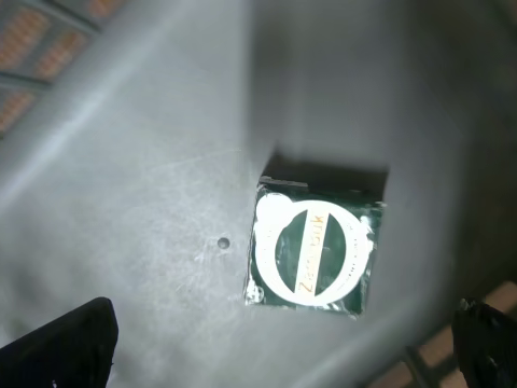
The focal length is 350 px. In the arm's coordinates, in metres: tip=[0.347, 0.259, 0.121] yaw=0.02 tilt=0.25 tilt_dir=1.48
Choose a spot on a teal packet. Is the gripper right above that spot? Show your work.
Teal packet: at (316, 226)
Where the gripper would land: (275, 231)
Error right in the picture ≈ 0.020 m
Error up in the picture ≈ 0.003 m
Picture right, in the arm's axes = (cos(yaw), sin(yaw)) = (cos(0.02), sin(0.02)) = (1.000, 0.020)
Picture up, in the arm's axes = (-sin(yaw), cos(yaw)) = (-0.020, 1.000)
Move = error right × picture right + error up × picture up = 0.020 × (1.000, 0.020) + 0.003 × (-0.020, 1.000) = (0.020, 0.003) m
New position = tip + move = (0.347, 0.259) + (0.020, 0.003) = (0.367, 0.262) m
Length of the move = √(0.020² + 0.003²) = 0.02022 m
Lined up (within 0.02 m)? 0.02022 ≥ 0.02, so no
